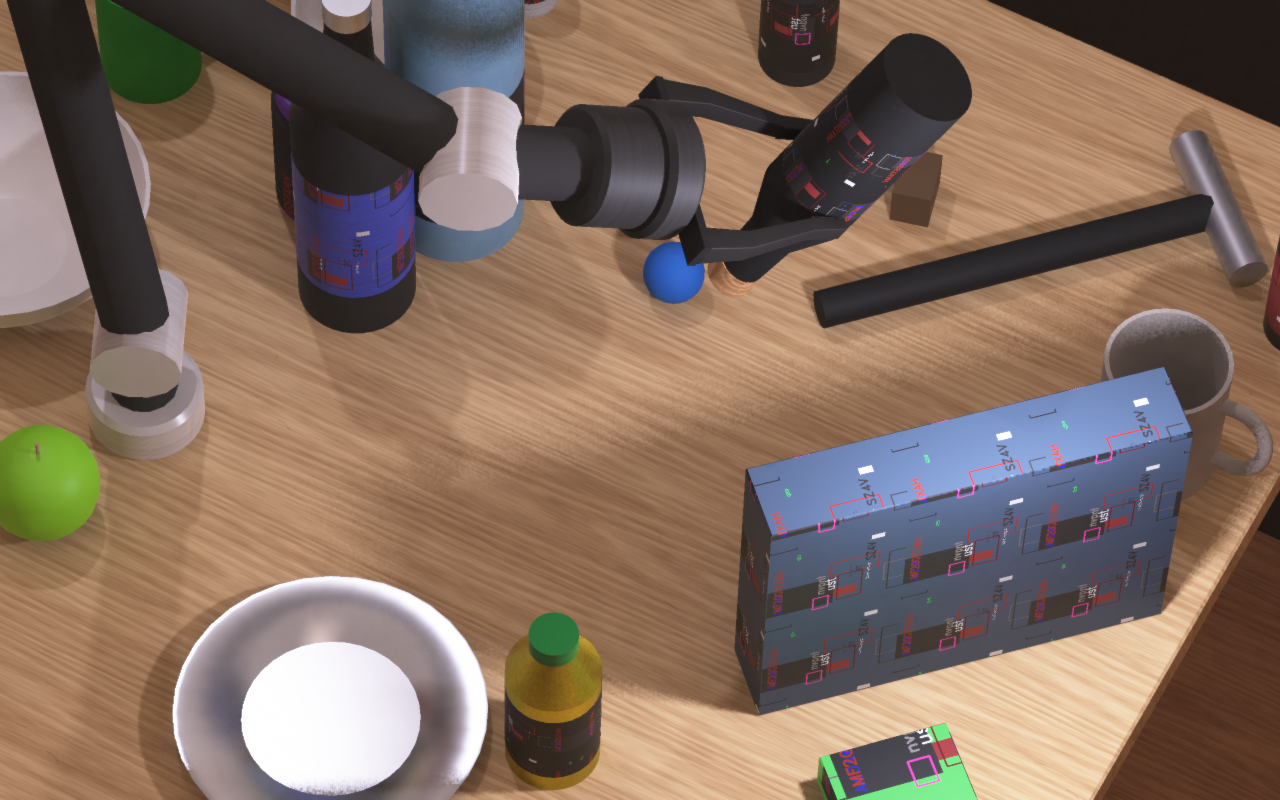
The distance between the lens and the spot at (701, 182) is 3.32 meters.
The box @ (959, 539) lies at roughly 3.42 meters from the camera.
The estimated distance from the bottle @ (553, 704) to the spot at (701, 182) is 0.33 meters.
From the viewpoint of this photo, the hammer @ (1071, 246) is 3.70 meters away.
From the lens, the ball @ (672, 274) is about 3.67 meters away.
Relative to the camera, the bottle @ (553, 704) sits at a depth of 3.42 meters.
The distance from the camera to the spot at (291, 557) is 3.58 meters.
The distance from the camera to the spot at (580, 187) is 3.30 meters.
